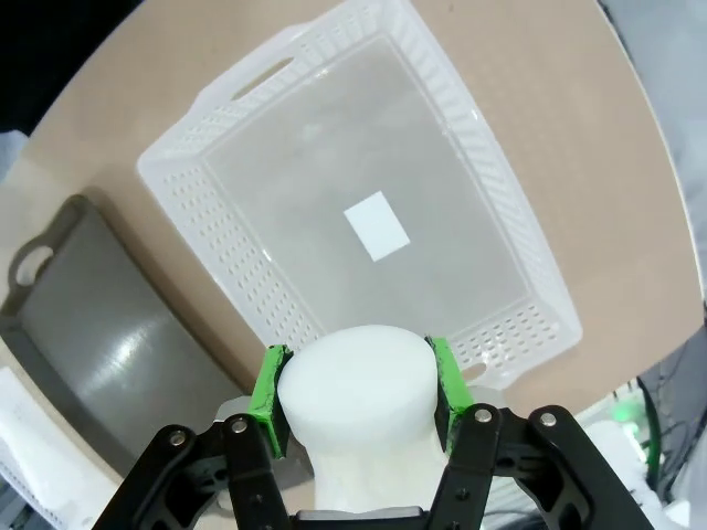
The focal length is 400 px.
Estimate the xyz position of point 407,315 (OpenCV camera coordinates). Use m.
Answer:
(0.048, 0.037, 0.359)

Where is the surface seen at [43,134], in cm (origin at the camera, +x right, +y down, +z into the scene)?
(-32.6, -14.8, 30.8)

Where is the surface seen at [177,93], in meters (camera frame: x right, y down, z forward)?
(-0.153, -0.157, 0.297)

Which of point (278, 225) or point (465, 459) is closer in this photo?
point (465, 459)

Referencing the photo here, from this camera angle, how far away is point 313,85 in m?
0.293

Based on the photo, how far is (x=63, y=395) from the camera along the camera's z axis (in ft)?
1.363

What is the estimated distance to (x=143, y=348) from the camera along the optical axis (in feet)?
1.266

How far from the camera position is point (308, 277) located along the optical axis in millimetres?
350

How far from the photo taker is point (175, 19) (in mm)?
272

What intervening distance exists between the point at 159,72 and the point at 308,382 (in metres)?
0.312

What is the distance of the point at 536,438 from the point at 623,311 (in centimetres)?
35.1

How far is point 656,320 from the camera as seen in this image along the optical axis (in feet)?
1.161

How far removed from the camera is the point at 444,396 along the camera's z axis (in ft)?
0.376

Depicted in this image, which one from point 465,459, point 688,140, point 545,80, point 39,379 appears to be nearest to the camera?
point 465,459

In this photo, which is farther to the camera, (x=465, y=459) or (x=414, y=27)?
(x=414, y=27)

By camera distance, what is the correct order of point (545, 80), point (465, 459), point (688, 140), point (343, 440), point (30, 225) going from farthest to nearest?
point (688, 140) > point (30, 225) > point (545, 80) > point (343, 440) > point (465, 459)

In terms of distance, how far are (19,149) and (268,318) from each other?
355 millimetres

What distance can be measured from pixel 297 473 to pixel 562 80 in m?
0.490

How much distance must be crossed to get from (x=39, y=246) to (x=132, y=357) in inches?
6.32

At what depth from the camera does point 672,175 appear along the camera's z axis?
0.298 metres

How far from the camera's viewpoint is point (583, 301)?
0.349 m

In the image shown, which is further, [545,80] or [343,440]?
[545,80]

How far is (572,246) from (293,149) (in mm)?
262
